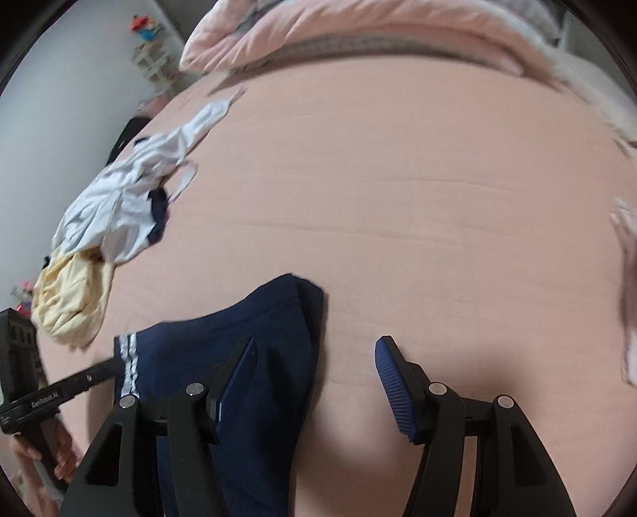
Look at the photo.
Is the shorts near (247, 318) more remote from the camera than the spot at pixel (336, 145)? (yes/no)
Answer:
no
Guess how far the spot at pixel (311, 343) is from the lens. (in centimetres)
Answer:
14.2
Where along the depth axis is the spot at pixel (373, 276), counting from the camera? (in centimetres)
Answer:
15.4
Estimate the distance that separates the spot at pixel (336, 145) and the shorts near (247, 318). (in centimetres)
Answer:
18.7
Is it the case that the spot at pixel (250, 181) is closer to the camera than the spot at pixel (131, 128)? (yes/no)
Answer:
yes
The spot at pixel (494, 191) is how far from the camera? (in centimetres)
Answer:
15.1
